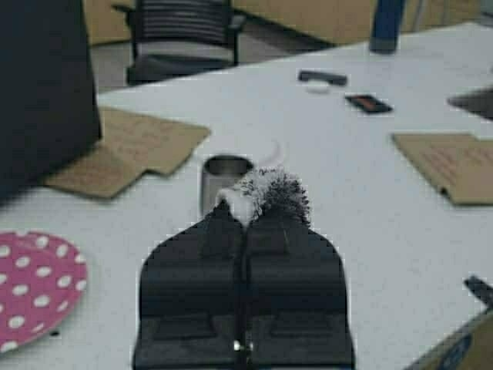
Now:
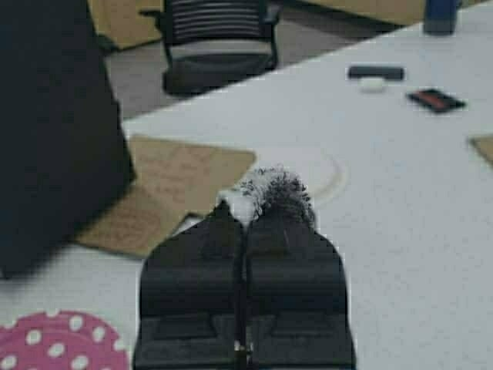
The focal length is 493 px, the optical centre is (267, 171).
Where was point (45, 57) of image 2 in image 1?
[37, 18]
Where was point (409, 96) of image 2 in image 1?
[347, 98]
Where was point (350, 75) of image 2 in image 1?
[300, 78]
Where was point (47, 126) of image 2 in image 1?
[32, 77]
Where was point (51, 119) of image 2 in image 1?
[36, 71]
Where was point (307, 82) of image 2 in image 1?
[261, 80]
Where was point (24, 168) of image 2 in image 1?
[9, 109]
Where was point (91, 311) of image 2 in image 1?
[56, 236]
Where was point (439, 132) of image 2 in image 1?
[368, 129]
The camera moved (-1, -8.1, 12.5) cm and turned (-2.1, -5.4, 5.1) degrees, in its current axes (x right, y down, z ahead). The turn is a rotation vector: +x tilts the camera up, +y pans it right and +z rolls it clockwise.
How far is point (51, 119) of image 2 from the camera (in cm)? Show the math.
Same point in image 1: (36, 71)
Lens distortion: small
Corrected for the turn = (36, 71) rotated by (2.1, 5.4, -5.1) degrees = (81, 75)
Disparity in y = 75 − 119 = -44 px
Pixels from centre = 75 − 171 = -96 px
Depth = (focal length × move down − pixels from centre × move ahead) / disparity = (493 × (-8.1) − (-96) × 12.5) / (-44) = (-3993.3 − (-1200)) / (-44) = -2793.3 / (-44) = 63.5 cm
